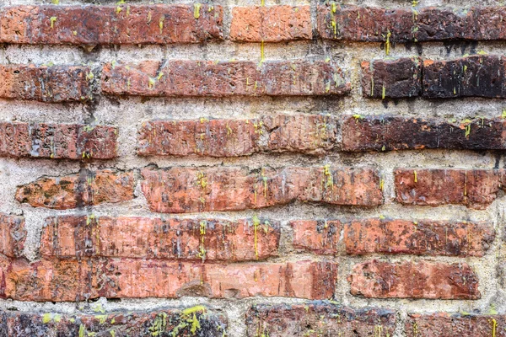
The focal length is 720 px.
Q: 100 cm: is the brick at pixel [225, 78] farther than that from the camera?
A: nope
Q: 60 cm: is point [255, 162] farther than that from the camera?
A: yep
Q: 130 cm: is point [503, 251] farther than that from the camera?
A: nope
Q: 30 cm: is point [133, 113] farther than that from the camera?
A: yep
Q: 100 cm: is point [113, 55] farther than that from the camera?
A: nope
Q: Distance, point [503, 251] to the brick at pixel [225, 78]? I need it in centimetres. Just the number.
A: 36.2
